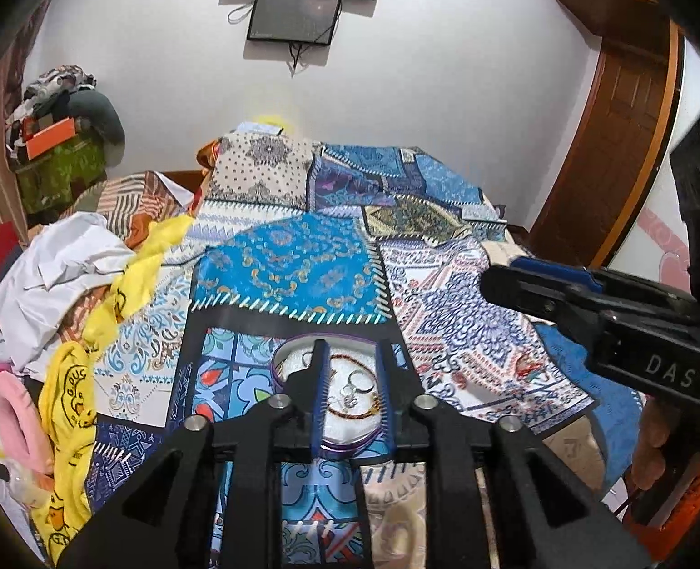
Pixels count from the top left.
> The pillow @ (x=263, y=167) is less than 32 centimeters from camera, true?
No
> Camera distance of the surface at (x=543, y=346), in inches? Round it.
Around 10 inches.
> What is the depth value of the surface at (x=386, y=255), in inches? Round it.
Roughly 15 inches from the viewpoint.
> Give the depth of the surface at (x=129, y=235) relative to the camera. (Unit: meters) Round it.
The depth is 0.62 meters.
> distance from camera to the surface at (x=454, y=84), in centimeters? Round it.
The surface at (x=454, y=84) sits about 121 centimeters away.
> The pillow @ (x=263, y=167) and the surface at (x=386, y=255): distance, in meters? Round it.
Approximately 0.36 meters.
